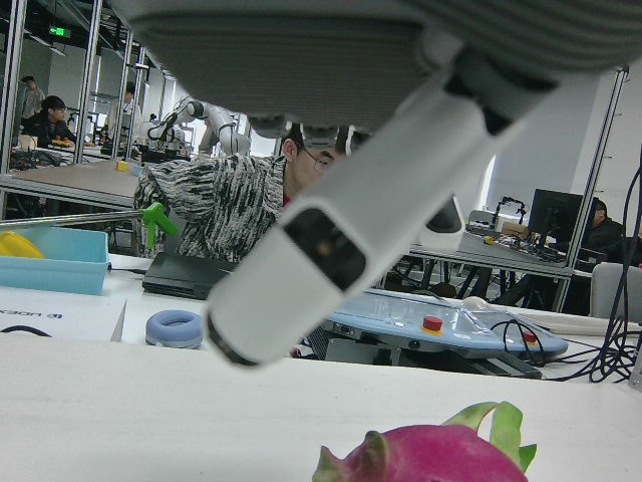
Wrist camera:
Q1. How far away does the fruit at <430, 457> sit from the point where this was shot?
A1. About 23.8 cm

